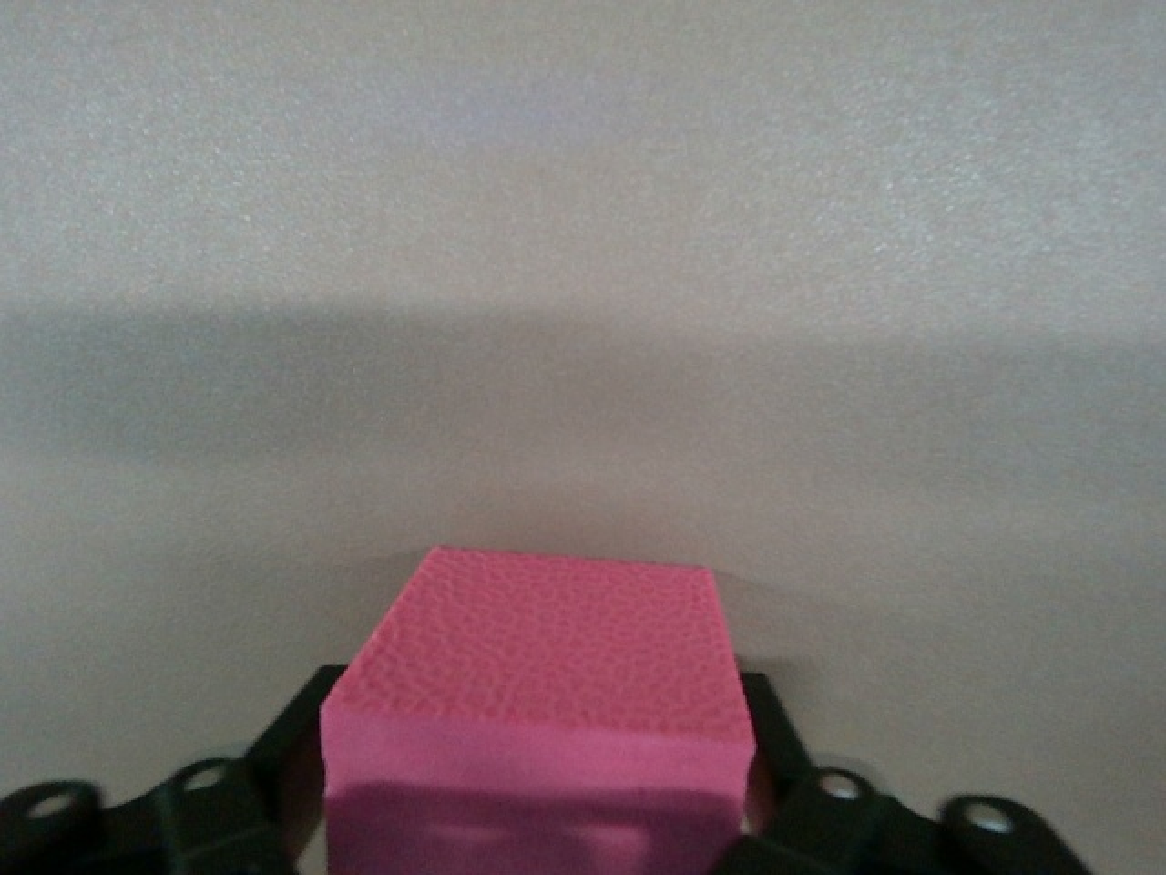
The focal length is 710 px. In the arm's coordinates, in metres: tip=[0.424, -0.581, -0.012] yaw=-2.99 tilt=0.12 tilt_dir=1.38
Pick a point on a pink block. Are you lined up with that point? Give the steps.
Pink block: pixel (540, 715)
Going straight down, the gripper lands at: (544, 712)
Error right in the picture ≈ 0.006 m
Error up in the picture ≈ 0.034 m
Picture right, in the arm's axes = (cos(yaw), sin(yaw)) = (cos(-2.99), sin(-2.99)) = (-0.989, -0.151)
Picture up, in the arm's axes = (-sin(yaw), cos(yaw)) = (0.151, -0.989)
Move = error right * picture right + error up * picture up = 0.006 * (-0.989, -0.151) + 0.034 * (0.151, -0.989) = (-0.001, -0.035) m
New position = tip + move = (0.424, -0.581) + (-0.001, -0.035) = (0.423, -0.616) m
Length of the move = sqrt((-0.001)^2 + (-0.035)^2) = 0.035 m
Lined up (within 0.02 m)? 0.035 >= 0.02, so no
